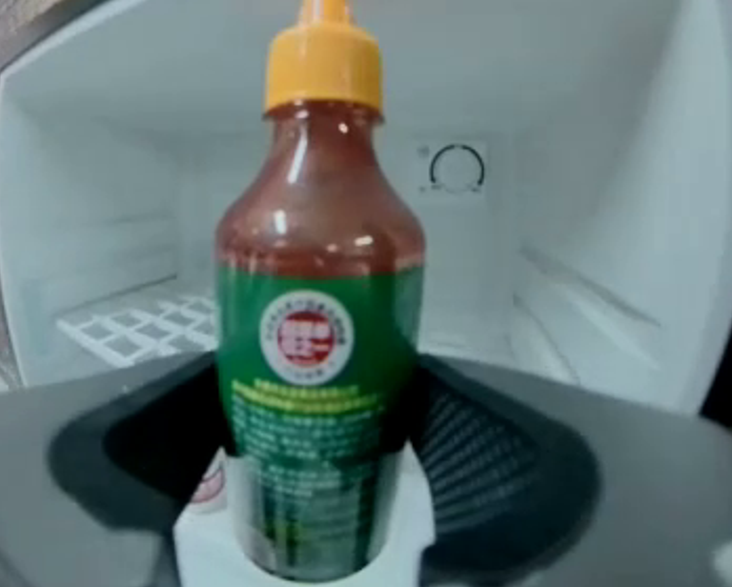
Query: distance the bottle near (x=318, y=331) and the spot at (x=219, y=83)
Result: 17.5 centimetres
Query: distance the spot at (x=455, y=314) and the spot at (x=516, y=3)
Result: 24.3 centimetres
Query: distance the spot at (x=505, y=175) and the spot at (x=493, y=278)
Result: 8.7 centimetres
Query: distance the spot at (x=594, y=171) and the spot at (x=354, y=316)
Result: 12.6 centimetres
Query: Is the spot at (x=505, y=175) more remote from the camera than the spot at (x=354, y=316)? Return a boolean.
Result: True
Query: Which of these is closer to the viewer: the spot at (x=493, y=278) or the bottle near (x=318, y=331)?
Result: The bottle near (x=318, y=331)
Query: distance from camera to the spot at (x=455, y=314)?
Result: 28.8 centimetres
